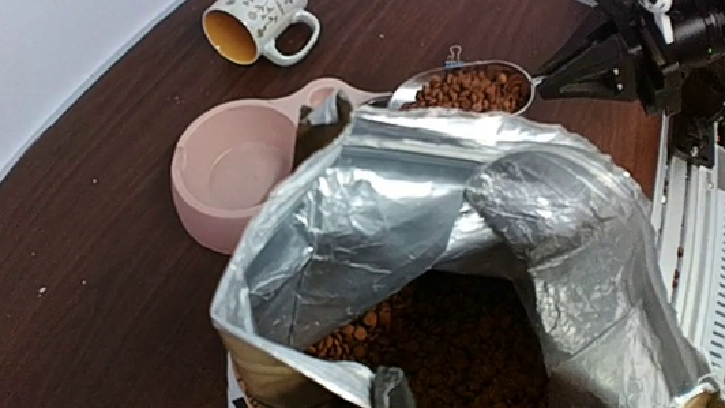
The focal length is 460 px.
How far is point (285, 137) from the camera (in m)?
0.458
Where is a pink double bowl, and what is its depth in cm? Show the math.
Location: (235, 153)
Edge pixels: (181, 220), (311, 82)
Apparent span = sqrt((311 - 181)**2 + (220 - 82)**2) = 190 px
Actual span ~ 19.2 cm
Distance from the camera = focal length * actual span / apparent span = 460 * 19.2 / 190 = 46.5 cm
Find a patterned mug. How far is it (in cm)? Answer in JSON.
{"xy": [247, 19], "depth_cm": 49.9}
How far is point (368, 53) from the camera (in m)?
0.572
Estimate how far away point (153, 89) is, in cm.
54.3
